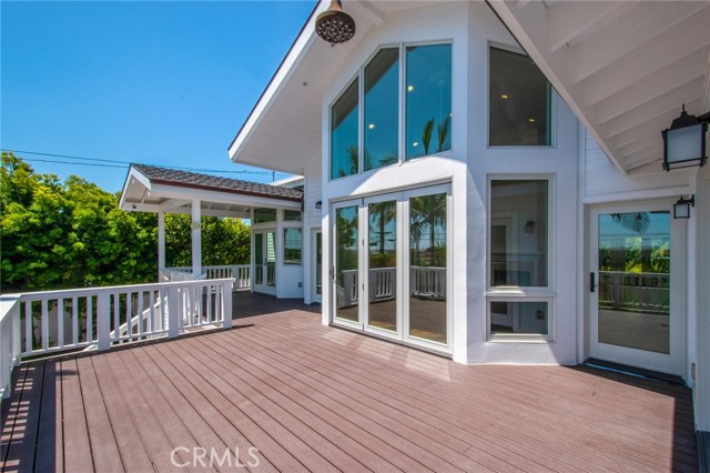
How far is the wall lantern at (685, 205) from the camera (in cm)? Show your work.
Edge pixels: (683, 196), (683, 219)
Physical size ≈ 23.1 cm
Size in pixels = 219 - 196 = 23 px
Focal length ≈ 300 px
Distance from the camera = focal length × physical size / size in pixels = 300 × 23.1 / 23 = 301.3 cm
